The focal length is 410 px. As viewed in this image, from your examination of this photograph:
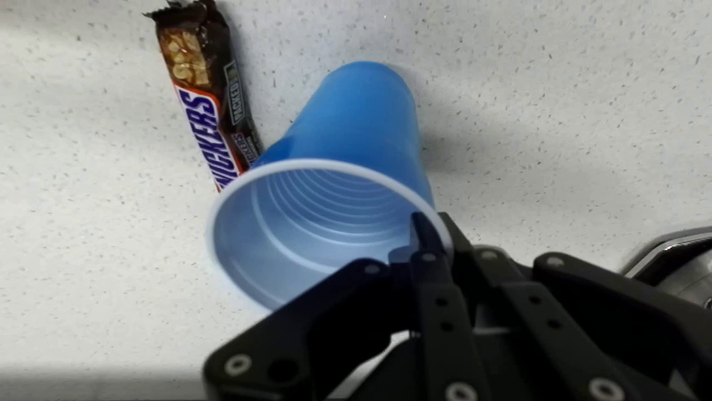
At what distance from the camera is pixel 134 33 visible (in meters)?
0.210

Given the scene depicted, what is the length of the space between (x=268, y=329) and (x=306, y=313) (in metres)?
0.010

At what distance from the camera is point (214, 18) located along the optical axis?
19.7 cm

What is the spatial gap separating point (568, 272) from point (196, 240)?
26.9cm

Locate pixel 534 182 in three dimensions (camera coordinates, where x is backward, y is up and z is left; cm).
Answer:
(-31.1, 1.0, -13.3)

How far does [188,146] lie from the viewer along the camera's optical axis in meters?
0.256

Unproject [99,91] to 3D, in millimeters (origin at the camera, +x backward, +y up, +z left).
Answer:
(-227, 59, 146)

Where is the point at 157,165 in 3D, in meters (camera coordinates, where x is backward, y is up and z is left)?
(-0.263, 0.019, 0.131)

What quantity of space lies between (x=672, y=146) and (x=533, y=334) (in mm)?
301

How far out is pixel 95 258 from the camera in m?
0.310

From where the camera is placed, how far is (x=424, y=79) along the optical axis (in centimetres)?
24.5

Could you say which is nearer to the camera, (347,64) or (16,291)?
(347,64)

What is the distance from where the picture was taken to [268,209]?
19.4 centimetres

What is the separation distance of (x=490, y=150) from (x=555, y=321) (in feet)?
0.695

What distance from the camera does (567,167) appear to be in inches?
11.98

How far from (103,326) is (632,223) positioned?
1.567 ft

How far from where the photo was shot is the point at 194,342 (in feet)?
1.302

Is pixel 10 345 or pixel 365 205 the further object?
pixel 10 345

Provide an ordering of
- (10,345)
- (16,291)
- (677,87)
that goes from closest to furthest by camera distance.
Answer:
(677,87), (16,291), (10,345)

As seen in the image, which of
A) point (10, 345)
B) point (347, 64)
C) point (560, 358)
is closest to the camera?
point (560, 358)

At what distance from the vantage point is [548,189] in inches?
12.44

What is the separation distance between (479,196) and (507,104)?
7.8 cm

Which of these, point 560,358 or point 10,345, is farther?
point 10,345
